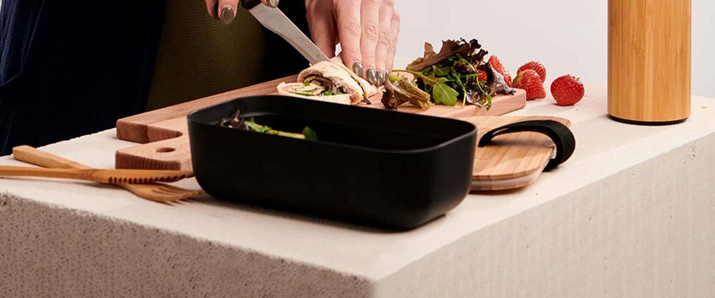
Input: Which of these two is further from the camera: the wooden fork, the greens on cutting board at <447, 78>?
Output: the greens on cutting board
Input: Depth comparison between the black elastic strap and the black lunch box: which is farther?
Output: the black elastic strap
Input: Is the wrap sandwich nearer to the camera than pixel <202, 150>, or the other way round?
Output: pixel <202, 150>
